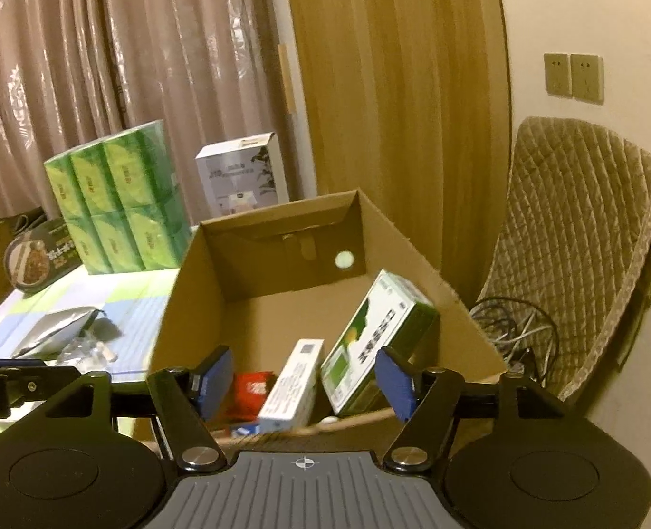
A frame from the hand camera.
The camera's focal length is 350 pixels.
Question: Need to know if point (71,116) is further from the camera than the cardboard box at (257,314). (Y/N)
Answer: Y

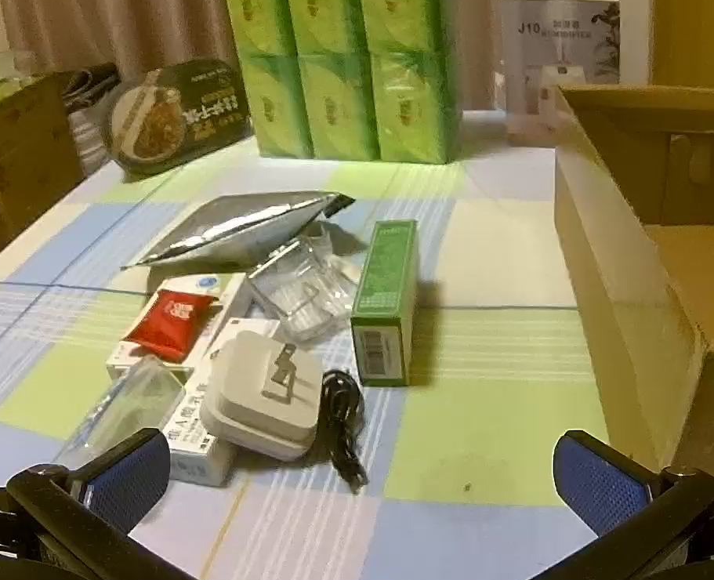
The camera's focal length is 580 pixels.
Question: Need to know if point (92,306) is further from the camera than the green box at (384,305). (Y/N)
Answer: Y

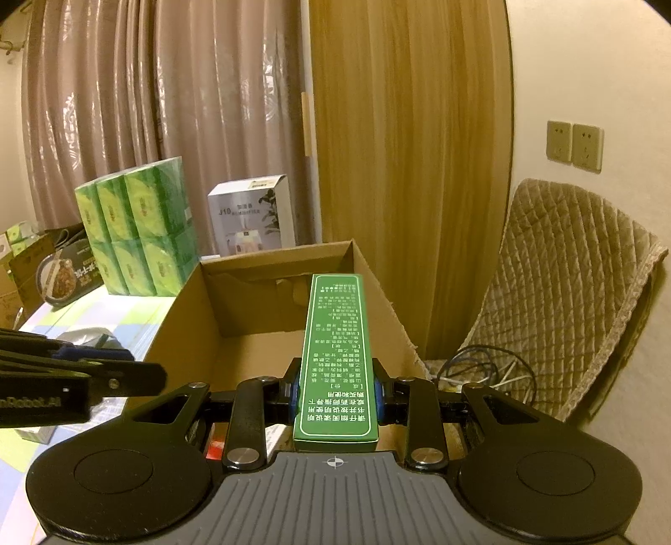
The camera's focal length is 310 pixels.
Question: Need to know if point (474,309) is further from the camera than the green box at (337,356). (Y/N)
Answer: Y

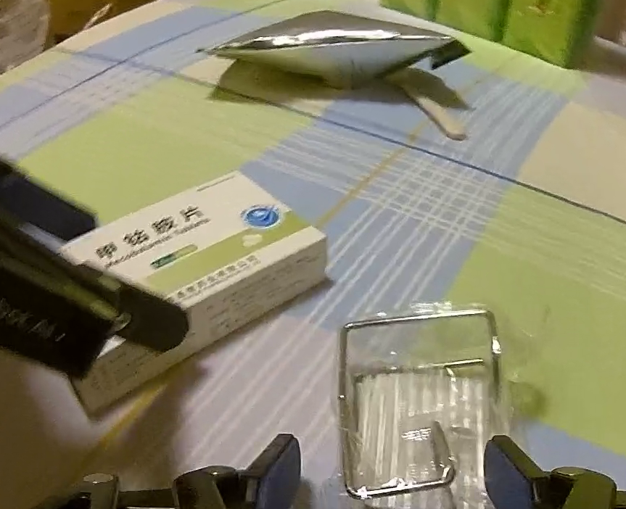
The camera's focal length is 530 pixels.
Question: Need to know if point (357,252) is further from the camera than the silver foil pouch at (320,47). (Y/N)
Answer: N

